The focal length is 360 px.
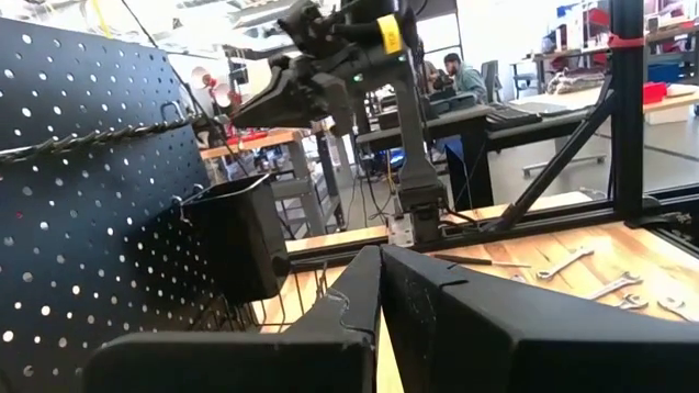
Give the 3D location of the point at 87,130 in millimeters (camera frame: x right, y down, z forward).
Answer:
(-219, -55, 296)

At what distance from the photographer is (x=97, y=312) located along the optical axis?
272 millimetres

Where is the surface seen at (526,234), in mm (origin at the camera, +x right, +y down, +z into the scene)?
(337, 72, 671)

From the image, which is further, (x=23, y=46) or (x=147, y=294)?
(x=147, y=294)

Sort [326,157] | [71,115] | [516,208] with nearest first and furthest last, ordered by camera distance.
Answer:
[71,115], [516,208], [326,157]

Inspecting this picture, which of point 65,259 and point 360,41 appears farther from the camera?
point 360,41

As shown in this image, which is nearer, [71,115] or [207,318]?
[71,115]

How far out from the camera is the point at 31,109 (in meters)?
0.250

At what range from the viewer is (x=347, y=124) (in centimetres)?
34.0

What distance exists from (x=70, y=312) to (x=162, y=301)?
0.100 m

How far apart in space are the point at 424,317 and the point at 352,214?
289.6 cm

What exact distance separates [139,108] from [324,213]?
2.295 m

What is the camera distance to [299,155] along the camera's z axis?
2.177m

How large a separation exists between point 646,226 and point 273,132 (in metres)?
1.923

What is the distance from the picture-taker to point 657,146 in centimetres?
320.3

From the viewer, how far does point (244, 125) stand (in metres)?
0.374

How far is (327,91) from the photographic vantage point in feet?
1.055

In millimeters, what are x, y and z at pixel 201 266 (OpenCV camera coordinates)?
(-178, 84, 428)

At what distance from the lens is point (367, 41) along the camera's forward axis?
38.7 cm

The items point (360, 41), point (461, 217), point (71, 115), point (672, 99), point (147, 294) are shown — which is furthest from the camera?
point (672, 99)

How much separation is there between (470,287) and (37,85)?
33.1 centimetres

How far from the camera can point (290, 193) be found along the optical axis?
230.2cm

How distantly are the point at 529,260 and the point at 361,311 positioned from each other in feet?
2.019
